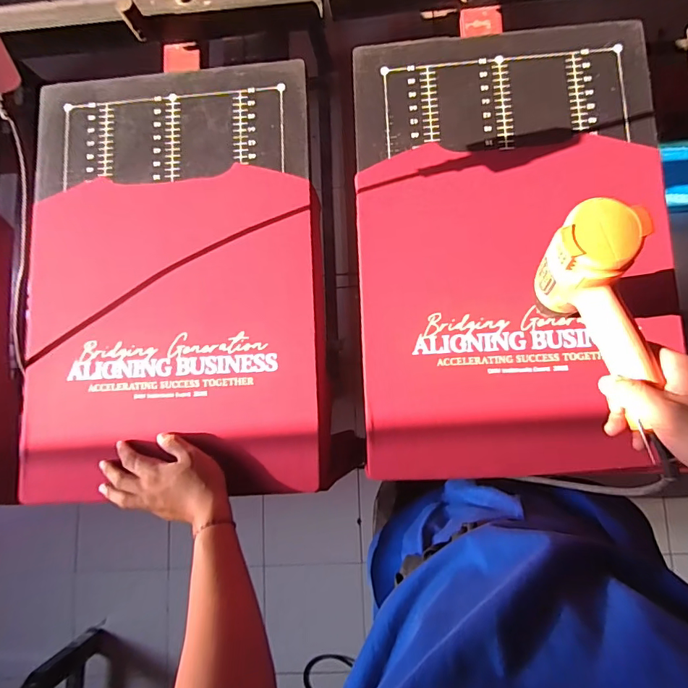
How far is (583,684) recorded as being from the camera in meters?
0.255

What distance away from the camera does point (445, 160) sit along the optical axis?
58.1 centimetres

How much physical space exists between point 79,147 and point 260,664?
0.712 meters

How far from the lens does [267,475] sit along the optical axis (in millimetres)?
576

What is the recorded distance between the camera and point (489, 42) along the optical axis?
0.581 m

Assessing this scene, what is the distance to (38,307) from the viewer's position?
0.681 m

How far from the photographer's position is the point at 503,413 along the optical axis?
542 mm

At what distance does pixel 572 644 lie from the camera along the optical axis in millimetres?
285

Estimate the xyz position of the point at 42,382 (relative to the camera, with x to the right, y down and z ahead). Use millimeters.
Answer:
(-416, 52, 665)

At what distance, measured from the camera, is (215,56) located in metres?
0.788

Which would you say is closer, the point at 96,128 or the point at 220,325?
the point at 220,325

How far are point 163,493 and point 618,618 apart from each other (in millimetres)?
492

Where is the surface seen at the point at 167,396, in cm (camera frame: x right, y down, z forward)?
(-23.1, 6.8, 61.8)

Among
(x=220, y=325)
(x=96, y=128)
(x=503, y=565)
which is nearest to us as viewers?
(x=503, y=565)

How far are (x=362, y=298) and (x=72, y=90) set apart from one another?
0.545 m

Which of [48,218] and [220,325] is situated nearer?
[220,325]

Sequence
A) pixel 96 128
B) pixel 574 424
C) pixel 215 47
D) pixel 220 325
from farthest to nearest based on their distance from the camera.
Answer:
1. pixel 215 47
2. pixel 96 128
3. pixel 220 325
4. pixel 574 424

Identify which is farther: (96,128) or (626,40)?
(96,128)

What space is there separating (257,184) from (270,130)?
0.266 feet

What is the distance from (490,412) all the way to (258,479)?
12.11 inches

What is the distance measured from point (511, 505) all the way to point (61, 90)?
0.858m

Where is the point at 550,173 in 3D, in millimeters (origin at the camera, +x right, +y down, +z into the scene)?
(274, -224, 545)

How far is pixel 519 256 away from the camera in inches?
21.82
